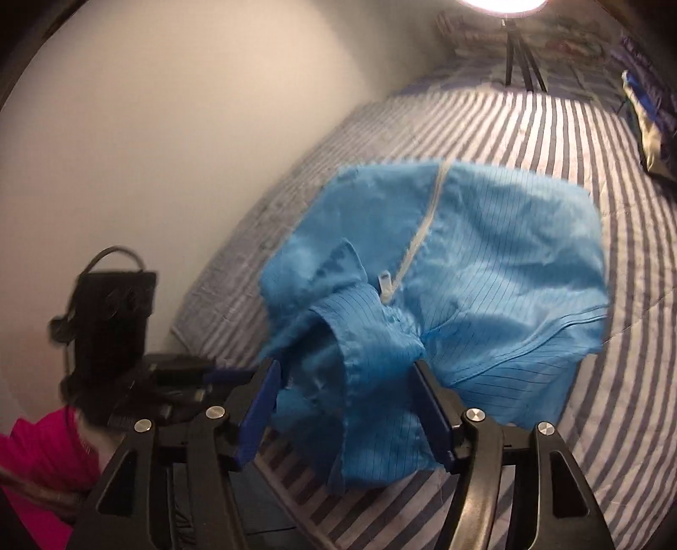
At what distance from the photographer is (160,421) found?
114mm

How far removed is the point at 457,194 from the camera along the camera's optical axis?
0.26 metres

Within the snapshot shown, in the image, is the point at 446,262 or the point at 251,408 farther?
the point at 446,262

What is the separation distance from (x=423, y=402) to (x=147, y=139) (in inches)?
20.42

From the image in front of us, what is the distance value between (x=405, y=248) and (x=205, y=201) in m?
0.38

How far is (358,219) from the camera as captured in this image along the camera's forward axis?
300 millimetres

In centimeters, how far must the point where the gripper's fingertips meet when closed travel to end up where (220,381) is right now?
6.9

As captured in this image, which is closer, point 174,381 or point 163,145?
point 174,381

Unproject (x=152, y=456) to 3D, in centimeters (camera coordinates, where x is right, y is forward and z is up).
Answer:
(-5.2, 4.8, -4.7)

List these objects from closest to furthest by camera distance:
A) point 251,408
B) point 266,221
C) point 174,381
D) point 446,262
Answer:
1. point 251,408
2. point 174,381
3. point 446,262
4. point 266,221

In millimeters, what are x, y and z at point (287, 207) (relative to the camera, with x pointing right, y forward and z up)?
(-90, 439, 149)

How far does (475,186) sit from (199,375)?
307mm

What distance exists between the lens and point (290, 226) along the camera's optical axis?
39.4 centimetres

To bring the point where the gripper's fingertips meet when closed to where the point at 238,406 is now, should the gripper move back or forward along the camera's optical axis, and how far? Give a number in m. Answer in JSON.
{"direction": "back", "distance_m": 0.051}

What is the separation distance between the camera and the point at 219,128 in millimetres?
384

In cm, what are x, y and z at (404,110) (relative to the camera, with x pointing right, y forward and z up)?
(15.9, 50.2, 43.4)

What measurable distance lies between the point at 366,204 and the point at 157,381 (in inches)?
11.21

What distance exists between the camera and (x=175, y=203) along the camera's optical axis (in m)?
0.38

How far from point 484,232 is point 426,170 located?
130mm

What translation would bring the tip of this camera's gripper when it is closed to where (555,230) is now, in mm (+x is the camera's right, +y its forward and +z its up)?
(198, 43, 92)

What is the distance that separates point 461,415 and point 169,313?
52.7 centimetres

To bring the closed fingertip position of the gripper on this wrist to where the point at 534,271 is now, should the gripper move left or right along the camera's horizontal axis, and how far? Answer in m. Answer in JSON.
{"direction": "right", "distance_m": 0.163}

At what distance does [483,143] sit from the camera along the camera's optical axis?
0.35 metres

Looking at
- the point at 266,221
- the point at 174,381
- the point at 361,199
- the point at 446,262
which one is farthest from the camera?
the point at 266,221

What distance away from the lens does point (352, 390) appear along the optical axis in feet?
0.45

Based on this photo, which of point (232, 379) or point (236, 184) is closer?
point (232, 379)

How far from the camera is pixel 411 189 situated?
0.953 feet
